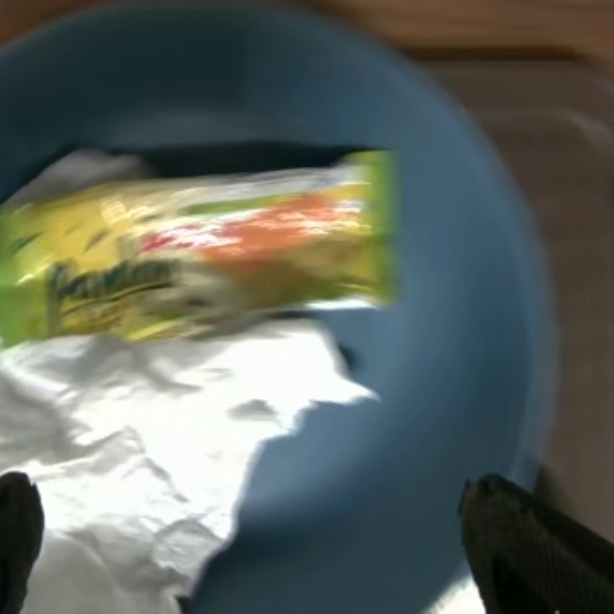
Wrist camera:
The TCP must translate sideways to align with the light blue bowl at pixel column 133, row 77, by 34 mm left.
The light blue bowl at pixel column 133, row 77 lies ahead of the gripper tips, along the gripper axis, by 109 mm.
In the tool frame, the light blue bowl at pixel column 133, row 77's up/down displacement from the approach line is 61 mm up.
